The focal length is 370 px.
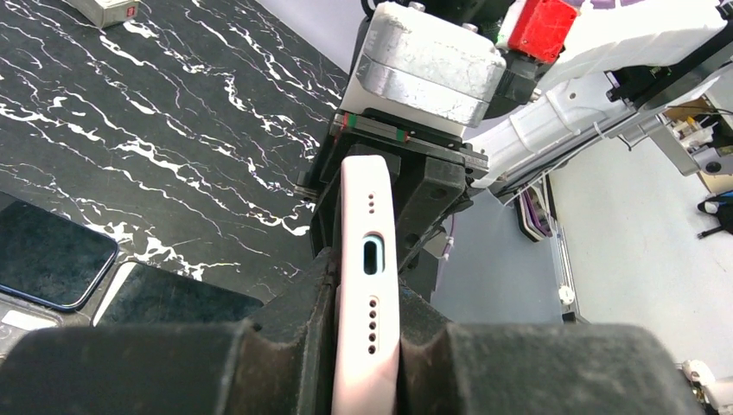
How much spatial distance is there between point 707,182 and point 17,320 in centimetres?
315.0

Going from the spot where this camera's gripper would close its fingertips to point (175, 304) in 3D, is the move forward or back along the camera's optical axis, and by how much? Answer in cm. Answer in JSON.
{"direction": "forward", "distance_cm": 20.5}

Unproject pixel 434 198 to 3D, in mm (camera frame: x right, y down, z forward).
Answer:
(34, -6, 172)

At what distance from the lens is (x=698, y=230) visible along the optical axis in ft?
7.100

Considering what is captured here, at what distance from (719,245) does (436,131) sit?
2.709 m

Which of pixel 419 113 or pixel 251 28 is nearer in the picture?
pixel 419 113

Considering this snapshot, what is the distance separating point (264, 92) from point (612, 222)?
9.280ft

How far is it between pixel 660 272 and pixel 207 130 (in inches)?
104.40

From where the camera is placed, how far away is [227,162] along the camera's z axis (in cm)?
46.7

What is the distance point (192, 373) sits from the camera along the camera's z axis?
1.24 inches

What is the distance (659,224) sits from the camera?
2.361m

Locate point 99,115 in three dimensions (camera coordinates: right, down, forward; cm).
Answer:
(-27.8, -10.2, 39.5)

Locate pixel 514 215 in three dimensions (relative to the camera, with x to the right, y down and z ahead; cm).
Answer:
(36.8, 1.1, 88.6)

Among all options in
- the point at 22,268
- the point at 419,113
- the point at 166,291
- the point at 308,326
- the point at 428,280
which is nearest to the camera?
the point at 308,326

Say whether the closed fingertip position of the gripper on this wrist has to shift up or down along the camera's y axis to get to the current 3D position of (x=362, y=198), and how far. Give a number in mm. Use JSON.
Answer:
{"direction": "up", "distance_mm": 21}

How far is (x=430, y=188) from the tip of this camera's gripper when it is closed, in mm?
47

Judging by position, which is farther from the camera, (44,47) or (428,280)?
(428,280)

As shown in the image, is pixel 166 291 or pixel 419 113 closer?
pixel 419 113

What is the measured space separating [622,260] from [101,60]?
2.854 m

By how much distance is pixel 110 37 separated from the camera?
44.6cm

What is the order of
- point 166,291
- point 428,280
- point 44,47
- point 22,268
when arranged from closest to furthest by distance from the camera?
point 22,268 < point 166,291 < point 44,47 < point 428,280

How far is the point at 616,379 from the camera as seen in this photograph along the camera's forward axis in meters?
0.031

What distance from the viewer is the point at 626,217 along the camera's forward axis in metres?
2.561

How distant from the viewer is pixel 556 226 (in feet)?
3.326

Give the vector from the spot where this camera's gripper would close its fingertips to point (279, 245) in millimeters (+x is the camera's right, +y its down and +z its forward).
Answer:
(-96, 25, 308)

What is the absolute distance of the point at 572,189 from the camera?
308.3 cm

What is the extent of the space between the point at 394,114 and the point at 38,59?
426mm
